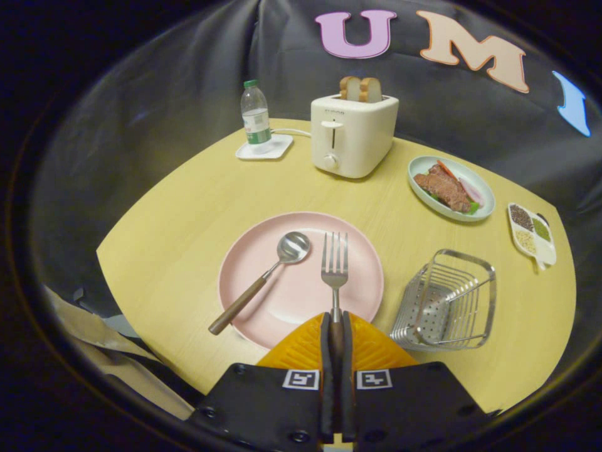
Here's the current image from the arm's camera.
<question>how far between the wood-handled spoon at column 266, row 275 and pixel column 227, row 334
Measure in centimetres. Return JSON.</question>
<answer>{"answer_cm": 11.8}</answer>
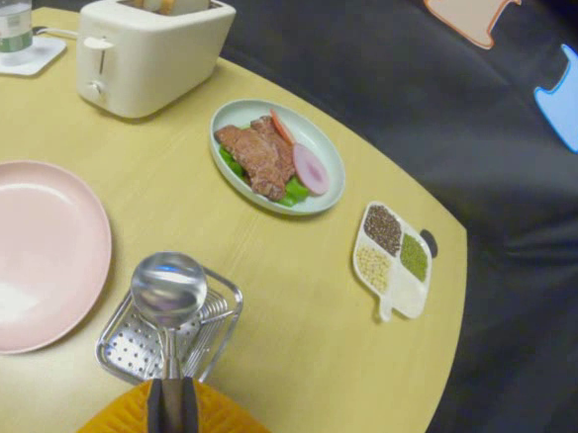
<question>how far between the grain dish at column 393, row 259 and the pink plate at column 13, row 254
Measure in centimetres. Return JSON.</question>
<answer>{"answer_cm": 48.0}</answer>
